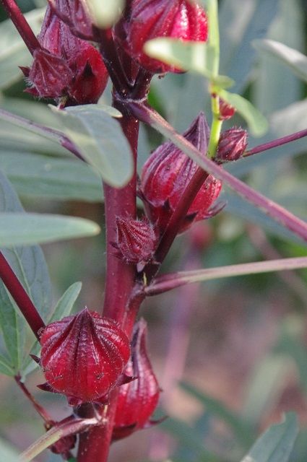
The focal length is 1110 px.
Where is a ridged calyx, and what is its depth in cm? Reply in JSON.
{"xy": [175, 180], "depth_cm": 39.6}
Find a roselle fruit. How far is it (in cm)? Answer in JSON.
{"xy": [136, 390], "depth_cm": 42.1}
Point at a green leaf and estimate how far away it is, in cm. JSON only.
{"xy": [55, 315], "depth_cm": 41.1}
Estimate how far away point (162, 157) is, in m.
0.398
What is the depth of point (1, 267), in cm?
37.8
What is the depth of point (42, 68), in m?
0.371
